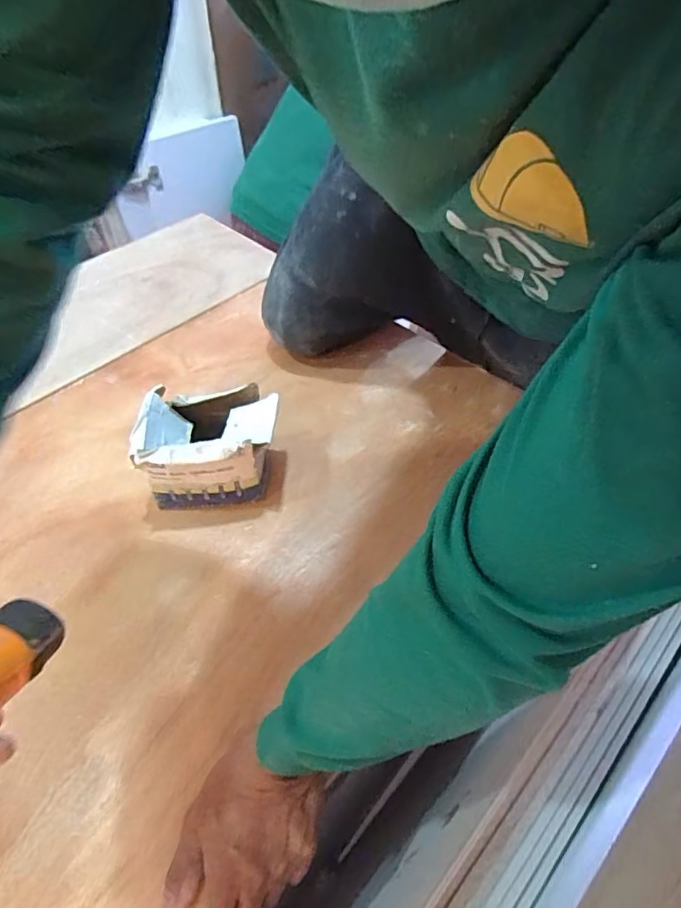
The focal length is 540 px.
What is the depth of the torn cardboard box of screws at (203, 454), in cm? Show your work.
Edge pixels: (129, 438), (273, 438)
Physical size ≈ 16.6 cm
Size in pixels = 273 - 129 = 144 px
Distance from the camera = focal length · physical size / size in pixels = 540 · 16.6 / 144 = 62.2 cm
